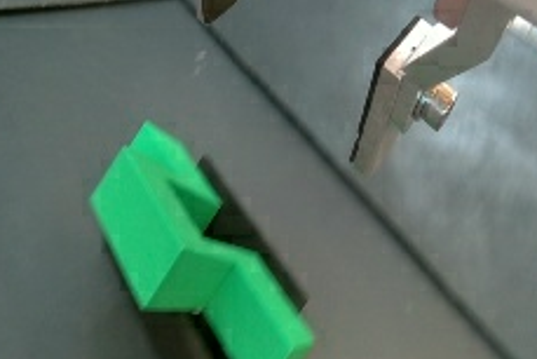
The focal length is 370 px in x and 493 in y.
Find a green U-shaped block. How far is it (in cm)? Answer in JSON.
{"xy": [153, 205], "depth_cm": 18.4}
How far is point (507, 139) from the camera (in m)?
0.344
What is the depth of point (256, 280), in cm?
22.2
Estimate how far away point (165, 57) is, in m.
0.444
